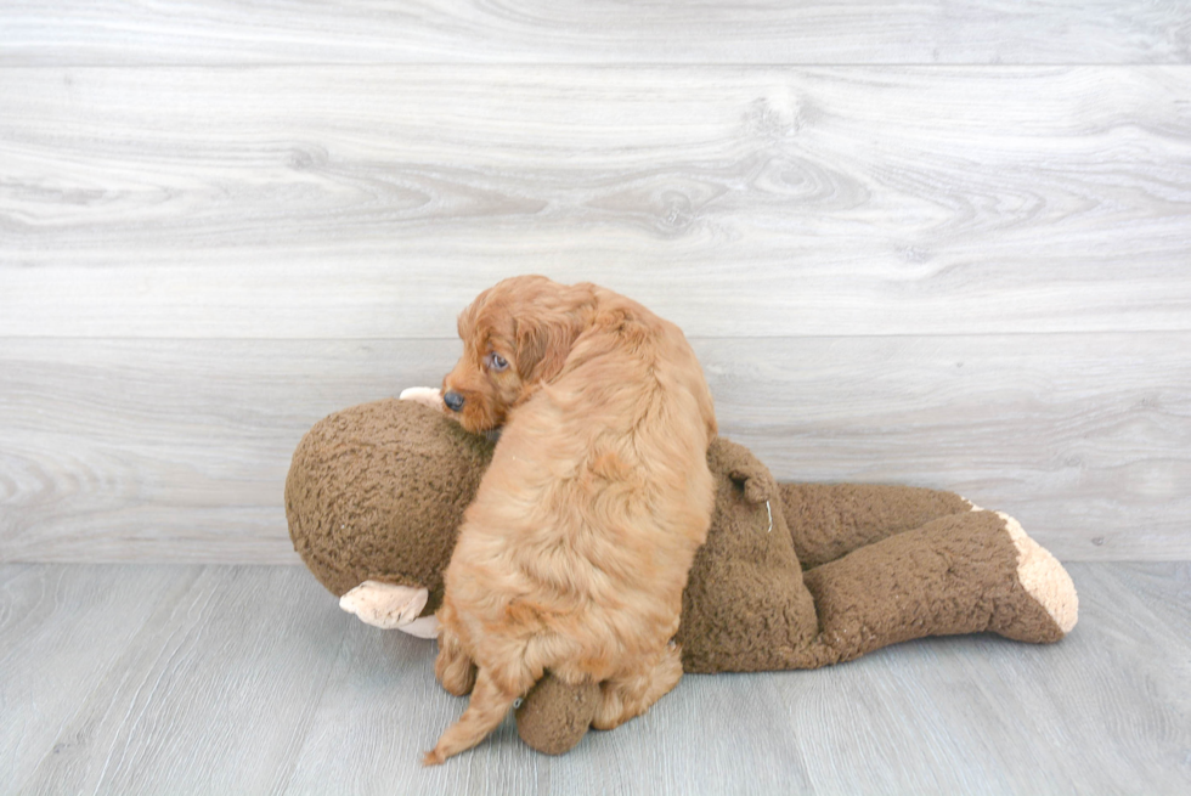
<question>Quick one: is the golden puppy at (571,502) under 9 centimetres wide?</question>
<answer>No</answer>
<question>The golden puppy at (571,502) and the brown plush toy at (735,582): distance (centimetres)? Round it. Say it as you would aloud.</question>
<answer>Seventeen centimetres</answer>
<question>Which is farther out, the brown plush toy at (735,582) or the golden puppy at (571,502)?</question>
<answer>The brown plush toy</answer>
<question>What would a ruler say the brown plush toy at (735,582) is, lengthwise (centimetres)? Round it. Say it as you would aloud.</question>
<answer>Fifty-nine centimetres</answer>
